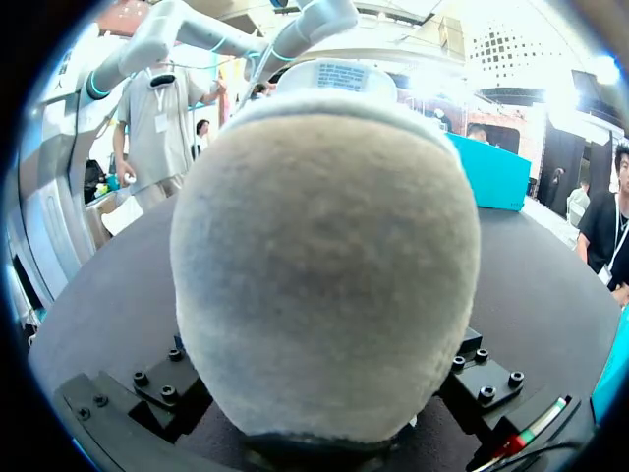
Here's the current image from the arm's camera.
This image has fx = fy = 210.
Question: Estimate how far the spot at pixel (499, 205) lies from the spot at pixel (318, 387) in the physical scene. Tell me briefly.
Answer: Just about 20.7 inches.

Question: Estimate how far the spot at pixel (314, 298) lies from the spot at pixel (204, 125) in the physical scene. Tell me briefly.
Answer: Just about 144.3 inches.

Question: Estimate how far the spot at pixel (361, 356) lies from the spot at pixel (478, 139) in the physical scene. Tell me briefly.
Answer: Just about 79.4 inches.

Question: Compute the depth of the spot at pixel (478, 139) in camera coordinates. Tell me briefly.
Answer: The spot at pixel (478, 139) sits about 50.6 inches away.

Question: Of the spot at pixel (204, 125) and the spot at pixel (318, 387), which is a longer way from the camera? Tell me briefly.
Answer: It's the spot at pixel (204, 125).

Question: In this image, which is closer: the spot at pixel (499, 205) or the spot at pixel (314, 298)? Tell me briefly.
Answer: Going with the spot at pixel (314, 298).

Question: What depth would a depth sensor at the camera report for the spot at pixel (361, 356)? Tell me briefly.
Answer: Looks like 1.5 inches.

